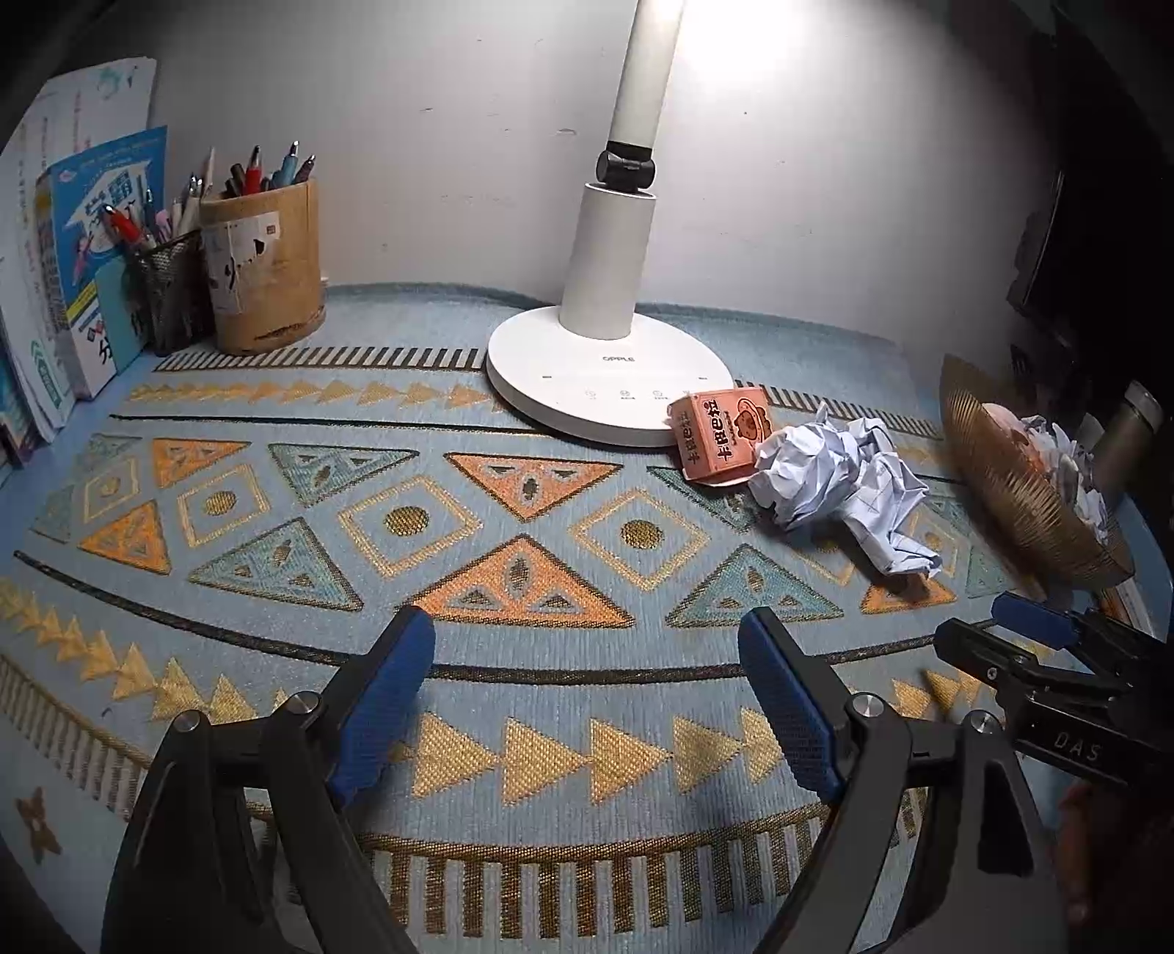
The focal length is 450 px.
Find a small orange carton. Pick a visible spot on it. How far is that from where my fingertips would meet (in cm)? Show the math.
Where the fingertips would meet: pixel (581, 606), depth ≈ 13.1 cm
Small orange carton: pixel (723, 437), depth ≈ 21.2 cm
Ahead = object depth − fingertip depth = 21.2 − 13.1 = 8.1 cm
Right of the fingertips ≈ 7.0 cm
Down from the fingertips ≈ -6.0 cm
Distance = √(ahead² + right² + down²) = √(8.1² + 7.0² + (-6.0)²) = 12.3 cm
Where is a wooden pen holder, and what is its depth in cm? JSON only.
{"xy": [265, 265], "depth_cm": 21.9}
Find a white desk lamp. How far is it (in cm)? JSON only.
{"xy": [610, 368], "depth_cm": 26.1}
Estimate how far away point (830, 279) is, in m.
0.332
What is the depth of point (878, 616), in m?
0.176
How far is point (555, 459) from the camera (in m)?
0.220
